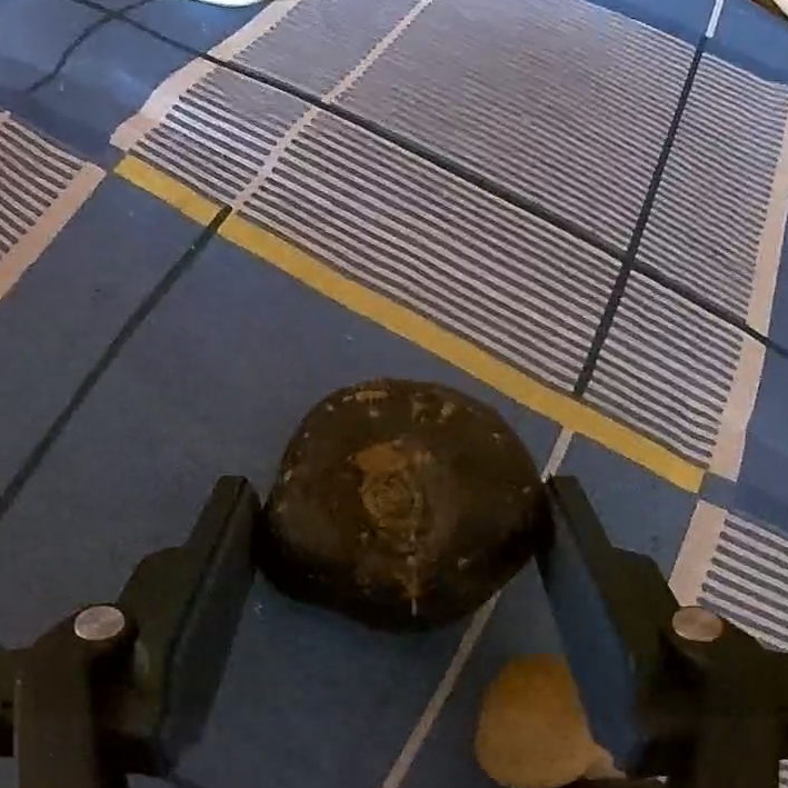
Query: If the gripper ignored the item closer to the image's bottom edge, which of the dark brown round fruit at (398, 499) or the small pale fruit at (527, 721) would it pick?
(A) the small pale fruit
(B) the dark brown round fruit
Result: B
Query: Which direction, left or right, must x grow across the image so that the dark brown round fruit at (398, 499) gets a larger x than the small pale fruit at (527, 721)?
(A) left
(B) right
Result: A
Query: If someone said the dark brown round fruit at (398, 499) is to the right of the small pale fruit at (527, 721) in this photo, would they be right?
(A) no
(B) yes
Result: A
